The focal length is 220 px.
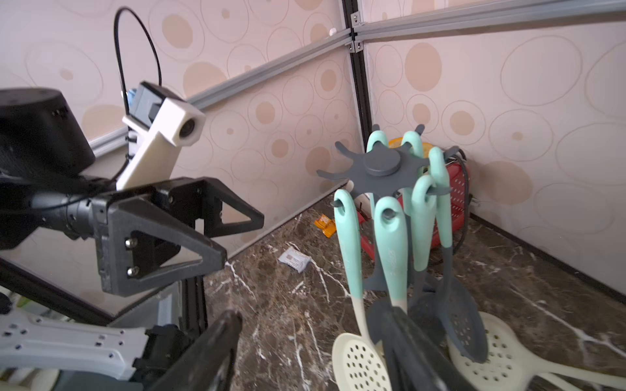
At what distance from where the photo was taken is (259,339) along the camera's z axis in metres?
0.503

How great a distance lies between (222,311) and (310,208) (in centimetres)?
40.6

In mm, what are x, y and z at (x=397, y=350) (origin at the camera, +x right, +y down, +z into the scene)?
(31, 53, 80)

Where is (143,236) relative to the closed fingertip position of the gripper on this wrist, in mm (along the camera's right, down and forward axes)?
(-125, -22, 66)

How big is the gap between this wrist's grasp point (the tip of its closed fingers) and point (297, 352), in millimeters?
450

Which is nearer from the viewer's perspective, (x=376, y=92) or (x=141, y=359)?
(x=141, y=359)

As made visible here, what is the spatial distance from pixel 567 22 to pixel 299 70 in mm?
524

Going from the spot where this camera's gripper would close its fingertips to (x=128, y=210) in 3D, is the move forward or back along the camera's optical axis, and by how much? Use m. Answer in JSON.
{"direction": "forward", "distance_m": 0.054}

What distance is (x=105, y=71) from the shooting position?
1.476 feet

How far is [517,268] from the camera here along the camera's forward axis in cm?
45.4

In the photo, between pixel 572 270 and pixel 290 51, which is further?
pixel 290 51

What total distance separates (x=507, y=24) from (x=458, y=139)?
0.230 metres

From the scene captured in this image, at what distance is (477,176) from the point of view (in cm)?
54.8

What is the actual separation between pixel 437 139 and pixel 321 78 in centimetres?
37.3

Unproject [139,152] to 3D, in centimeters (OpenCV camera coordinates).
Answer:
(-14.2, -3.2, 17.9)

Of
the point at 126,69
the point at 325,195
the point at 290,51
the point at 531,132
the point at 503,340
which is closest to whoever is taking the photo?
the point at 503,340

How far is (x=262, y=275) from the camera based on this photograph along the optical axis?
62.8 cm

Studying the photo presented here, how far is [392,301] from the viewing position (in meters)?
0.185

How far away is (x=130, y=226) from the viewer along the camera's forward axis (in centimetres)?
15.0

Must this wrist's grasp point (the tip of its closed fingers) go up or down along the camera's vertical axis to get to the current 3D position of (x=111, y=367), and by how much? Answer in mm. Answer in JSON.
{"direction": "down", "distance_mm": 216}

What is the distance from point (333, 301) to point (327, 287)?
38 mm

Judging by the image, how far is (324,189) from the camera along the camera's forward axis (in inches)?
34.07

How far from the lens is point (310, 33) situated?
1.981 ft

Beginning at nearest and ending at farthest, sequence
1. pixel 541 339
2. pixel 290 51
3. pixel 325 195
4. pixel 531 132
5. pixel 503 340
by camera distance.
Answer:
1. pixel 503 340
2. pixel 541 339
3. pixel 531 132
4. pixel 290 51
5. pixel 325 195

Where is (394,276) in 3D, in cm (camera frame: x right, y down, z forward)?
(6.3, 5.8, 16.6)

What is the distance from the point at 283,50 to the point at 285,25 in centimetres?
5.1

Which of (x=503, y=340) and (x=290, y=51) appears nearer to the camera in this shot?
(x=503, y=340)
